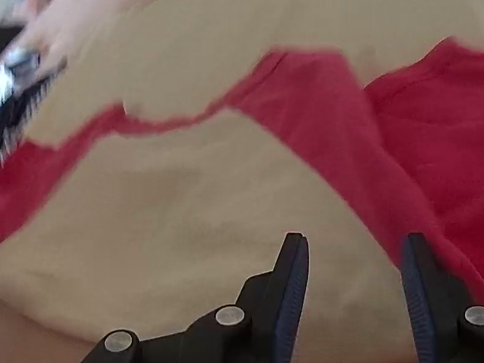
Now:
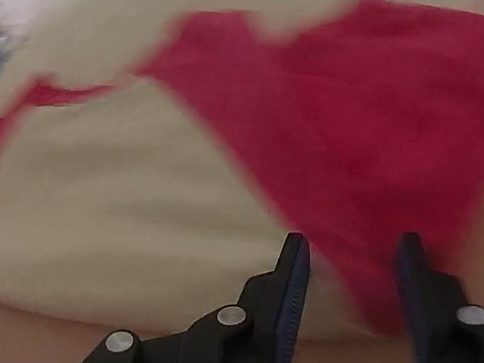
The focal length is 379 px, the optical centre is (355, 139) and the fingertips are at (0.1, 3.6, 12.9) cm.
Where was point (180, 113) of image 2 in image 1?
[267, 146]
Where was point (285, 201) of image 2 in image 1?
[378, 231]
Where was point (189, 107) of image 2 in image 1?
[277, 141]
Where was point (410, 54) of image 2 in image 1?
out of view
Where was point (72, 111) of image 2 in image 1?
[149, 140]
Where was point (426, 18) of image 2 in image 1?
out of view
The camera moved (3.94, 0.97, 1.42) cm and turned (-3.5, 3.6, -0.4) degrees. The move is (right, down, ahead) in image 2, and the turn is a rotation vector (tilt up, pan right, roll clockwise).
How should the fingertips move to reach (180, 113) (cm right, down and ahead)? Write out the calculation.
Same point in image 1: (267, 146)
Lens distortion: too large to triangulate
Depth by eye: about 19.6 cm
Right of the camera: about -9.8 cm
Down from the camera: about -1.5 cm
From the fingertips = (right, down, depth) - fingertips = (-9.8, -1.5, 19.6) - (0.1, 3.6, 12.9) = (-9.9, -5.1, 6.7) cm
Between the fingers? no
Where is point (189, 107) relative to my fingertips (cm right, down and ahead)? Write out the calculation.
Same point in image 1: (277, 141)
Lens distortion: too large to triangulate
Depth by eye: about 19.7 cm
Right of the camera: about -9.3 cm
Down from the camera: about -1.8 cm
From the fingertips = (right, down, depth) - fingertips = (-9.3, -1.8, 19.7) - (0.1, 3.6, 12.9) = (-9.4, -5.4, 6.8) cm
Between the fingers? no
